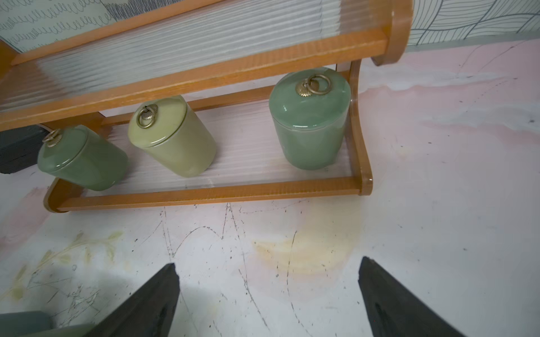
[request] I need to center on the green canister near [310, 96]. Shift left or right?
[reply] Right.
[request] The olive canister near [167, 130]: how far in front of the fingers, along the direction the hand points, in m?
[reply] Roughly 0.14 metres ahead of the tips.
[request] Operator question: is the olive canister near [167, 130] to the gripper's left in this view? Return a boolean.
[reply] True
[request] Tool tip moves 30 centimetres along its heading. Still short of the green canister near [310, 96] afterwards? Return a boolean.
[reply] False
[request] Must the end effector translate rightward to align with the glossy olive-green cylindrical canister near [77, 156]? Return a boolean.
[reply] False
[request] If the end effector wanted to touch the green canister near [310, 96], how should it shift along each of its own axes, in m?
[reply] You'd move 0.04 metres to the right, 0.06 metres up and 0.12 metres forward.
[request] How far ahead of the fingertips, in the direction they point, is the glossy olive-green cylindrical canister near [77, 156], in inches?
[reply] The glossy olive-green cylindrical canister near [77, 156]: 7 inches.
